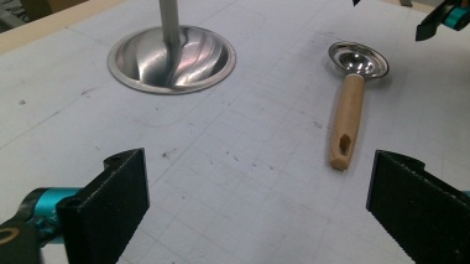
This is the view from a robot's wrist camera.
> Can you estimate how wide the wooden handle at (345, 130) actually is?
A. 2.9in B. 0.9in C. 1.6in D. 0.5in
B.
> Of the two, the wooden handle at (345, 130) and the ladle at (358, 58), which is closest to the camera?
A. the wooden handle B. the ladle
A.
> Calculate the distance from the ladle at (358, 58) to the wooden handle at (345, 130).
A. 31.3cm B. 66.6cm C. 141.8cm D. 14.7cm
D.
